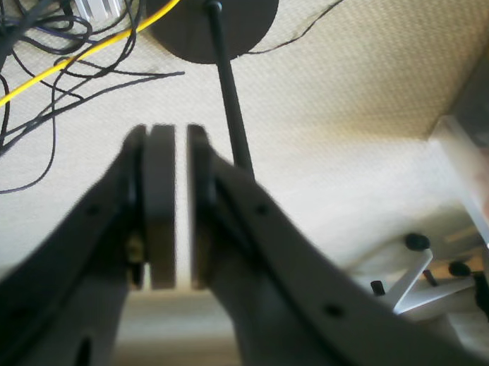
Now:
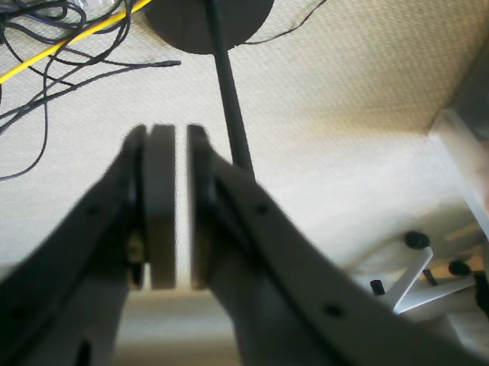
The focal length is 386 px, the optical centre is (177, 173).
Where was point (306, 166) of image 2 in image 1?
[308, 171]
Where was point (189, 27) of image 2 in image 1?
[193, 38]
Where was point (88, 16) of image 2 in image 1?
[94, 27]
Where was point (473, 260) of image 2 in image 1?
[473, 261]
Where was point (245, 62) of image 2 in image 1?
[248, 71]
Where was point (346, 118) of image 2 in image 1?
[347, 124]
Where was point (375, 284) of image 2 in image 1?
[375, 285]
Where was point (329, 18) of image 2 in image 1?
[330, 29]
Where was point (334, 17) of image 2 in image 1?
[336, 27]
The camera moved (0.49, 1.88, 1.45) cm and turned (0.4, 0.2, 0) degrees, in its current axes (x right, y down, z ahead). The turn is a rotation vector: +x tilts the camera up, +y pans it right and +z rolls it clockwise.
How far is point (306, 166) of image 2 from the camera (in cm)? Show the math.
Same point in image 1: (308, 171)
Lens distortion: small
Corrected for the turn = (308, 171) rotated by (-0.4, -0.2, 0) degrees = (306, 174)
Disparity in y = 174 - 166 = 8 px, too small to triangulate
Depth by eye: about 104.6 cm
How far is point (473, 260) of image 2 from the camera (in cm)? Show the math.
Same point in image 1: (473, 261)
Lens distortion: small
Corrected for the turn = (473, 261) rotated by (-0.4, -0.2, 0) degrees = (471, 264)
Disparity in y = 264 - 260 = 4 px, too small to triangulate
Depth by eye: about 154.7 cm
